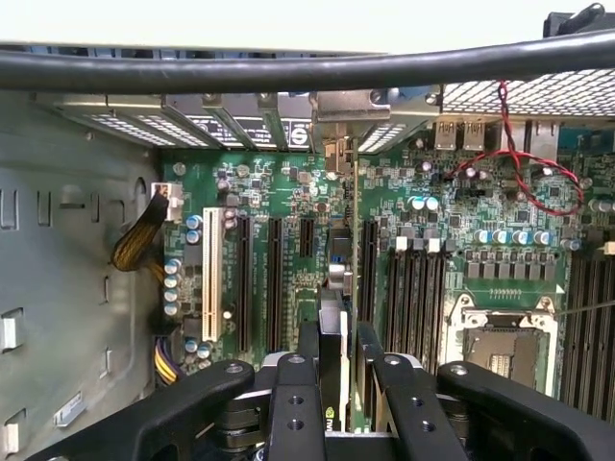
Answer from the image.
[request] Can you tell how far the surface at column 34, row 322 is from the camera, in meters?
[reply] 0.143
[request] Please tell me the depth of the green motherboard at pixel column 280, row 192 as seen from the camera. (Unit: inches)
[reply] 9.8
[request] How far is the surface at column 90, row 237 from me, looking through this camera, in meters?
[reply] 0.181
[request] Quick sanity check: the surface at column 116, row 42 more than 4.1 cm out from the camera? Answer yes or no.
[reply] yes
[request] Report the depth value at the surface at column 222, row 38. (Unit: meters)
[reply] 0.094
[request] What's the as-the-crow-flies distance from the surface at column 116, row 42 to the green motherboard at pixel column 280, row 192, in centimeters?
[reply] 16.0
